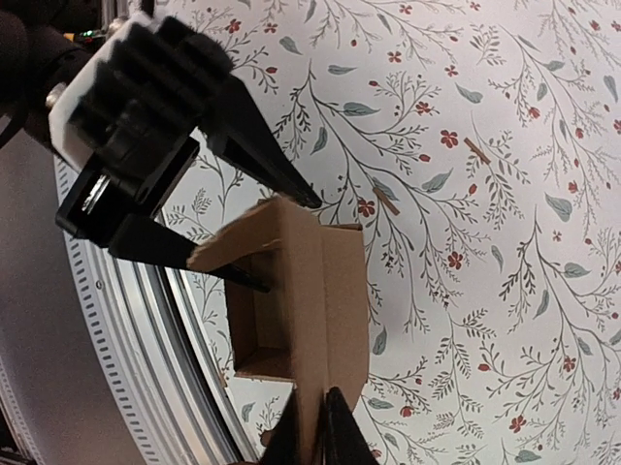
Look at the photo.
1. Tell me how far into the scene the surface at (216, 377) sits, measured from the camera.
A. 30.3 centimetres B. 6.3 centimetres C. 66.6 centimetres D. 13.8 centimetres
A
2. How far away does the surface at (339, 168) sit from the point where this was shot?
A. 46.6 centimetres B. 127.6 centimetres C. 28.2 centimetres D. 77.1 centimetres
C
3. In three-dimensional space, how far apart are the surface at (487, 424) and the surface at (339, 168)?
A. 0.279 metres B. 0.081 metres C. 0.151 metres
A
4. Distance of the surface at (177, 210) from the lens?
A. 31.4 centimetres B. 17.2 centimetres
A
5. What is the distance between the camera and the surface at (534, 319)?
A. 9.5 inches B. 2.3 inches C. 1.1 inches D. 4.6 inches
A
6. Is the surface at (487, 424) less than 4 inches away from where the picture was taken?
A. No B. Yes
A
